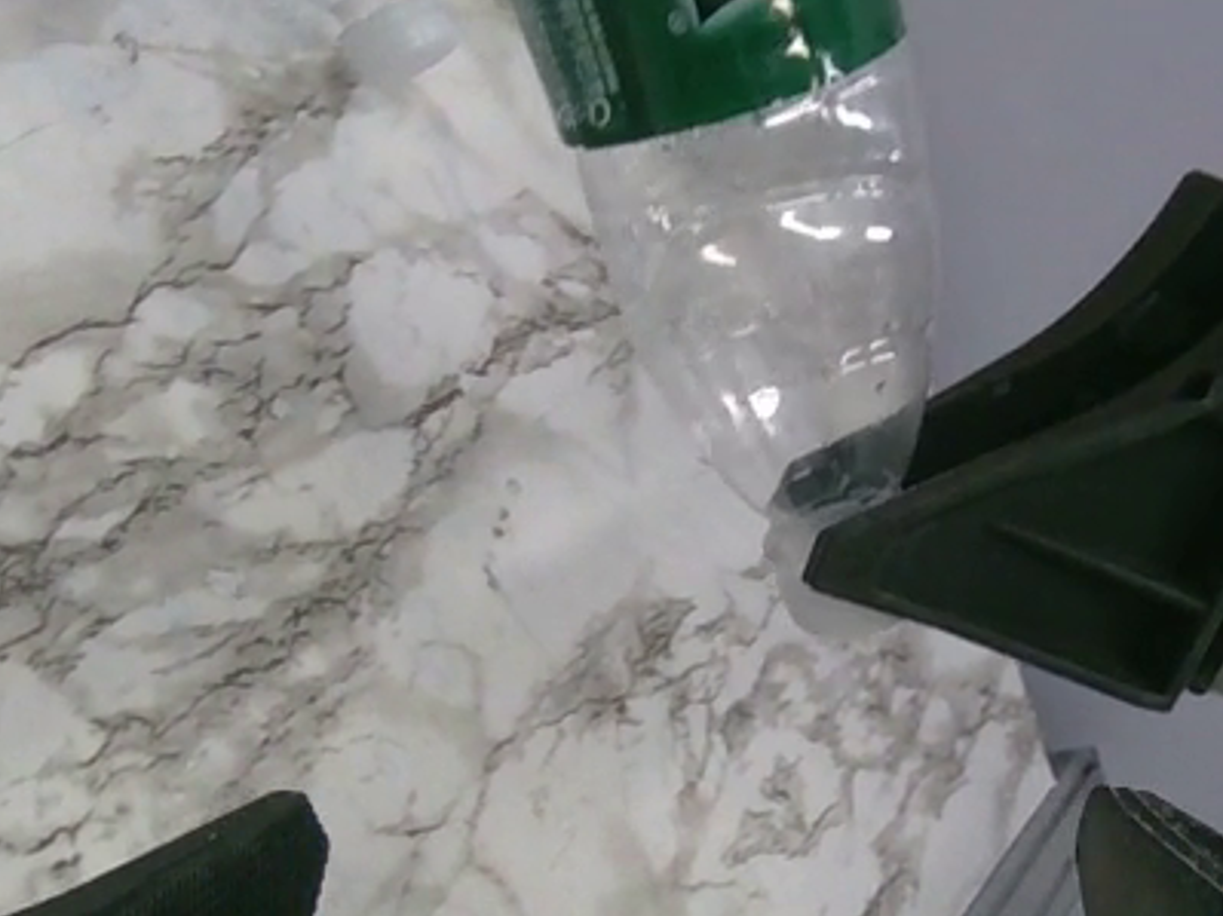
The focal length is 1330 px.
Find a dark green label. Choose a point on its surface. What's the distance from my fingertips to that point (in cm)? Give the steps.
Where the fingertips would meet: at (694, 817), depth ≈ 14.9 cm
Dark green label: at (706, 4), depth ≈ 19.6 cm
Ahead = object depth - fingertip depth = 19.6 - 14.9 = 4.7 cm
Right of the fingertips ≈ -0.1 cm
Down from the fingertips ≈ -11.4 cm
Straight-line distance = sqrt(ahead^2 + right^2 + down^2) = sqrt(4.7^2 + (-0.1)^2 + (-11.4)^2) = 12.3 cm
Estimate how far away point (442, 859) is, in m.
0.391
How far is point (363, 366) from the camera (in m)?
0.401
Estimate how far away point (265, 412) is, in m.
0.367
